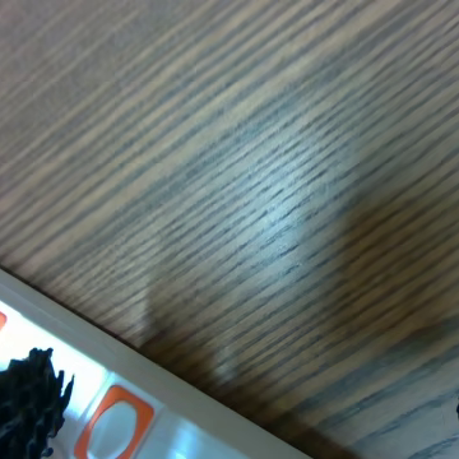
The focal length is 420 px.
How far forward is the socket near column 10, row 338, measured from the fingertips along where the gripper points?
Estimated 2.9 cm.
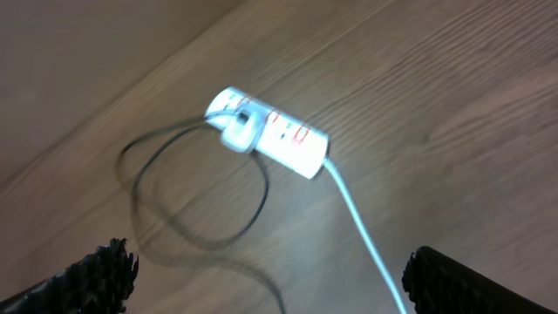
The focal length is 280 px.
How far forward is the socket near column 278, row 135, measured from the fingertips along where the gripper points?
Estimated 33.4 cm.
